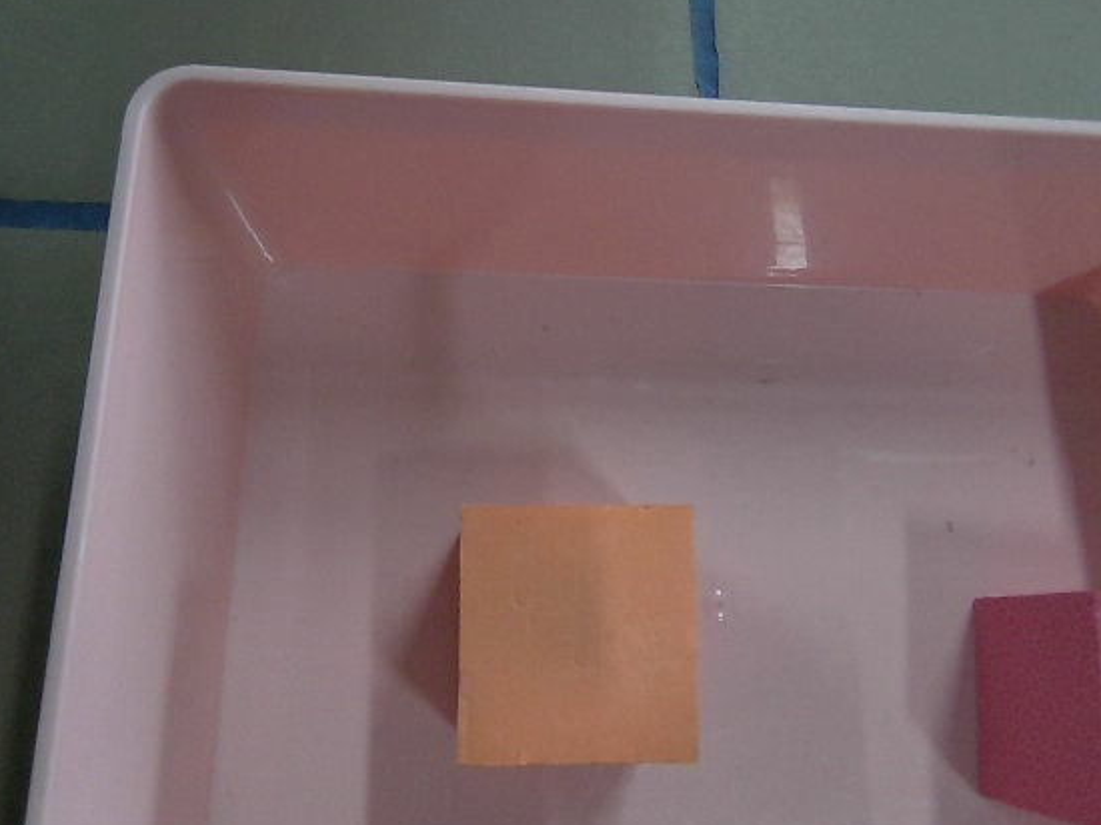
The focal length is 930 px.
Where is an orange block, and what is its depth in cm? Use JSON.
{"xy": [579, 595], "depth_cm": 23.7}
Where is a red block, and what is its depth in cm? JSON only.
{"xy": [1085, 675], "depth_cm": 25.6}
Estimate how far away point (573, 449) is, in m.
0.31
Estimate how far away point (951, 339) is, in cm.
33.5
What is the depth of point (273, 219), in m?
0.28
